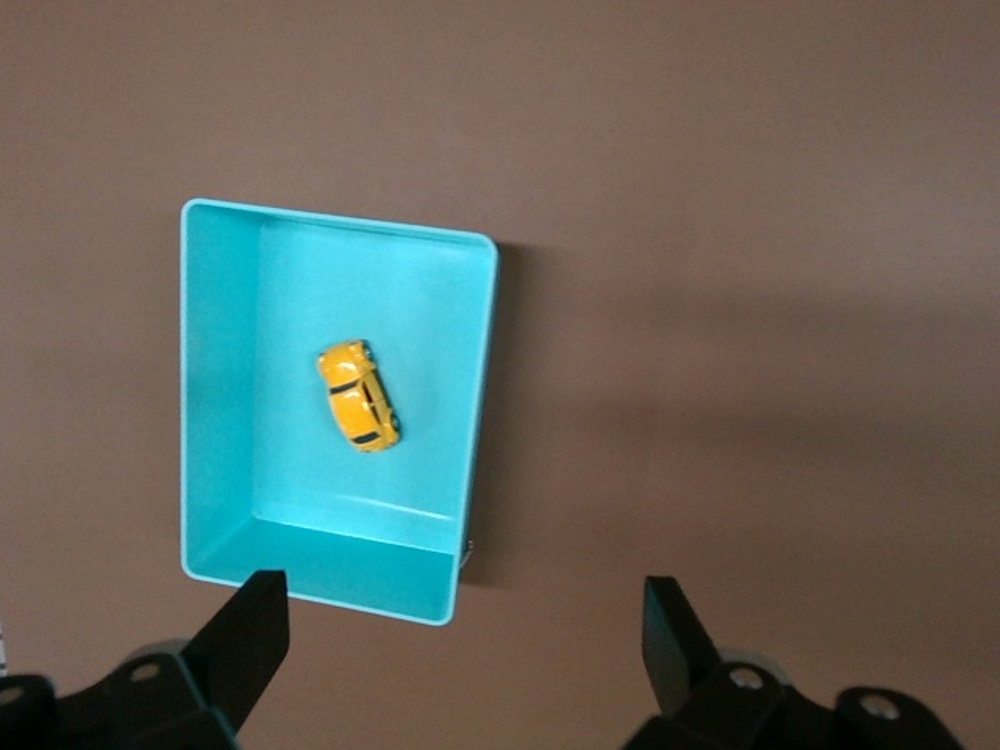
With the camera at the origin and axes x right, y down, z forward, what are the coordinates of the yellow beetle car in mm?
(-129, 21, 541)
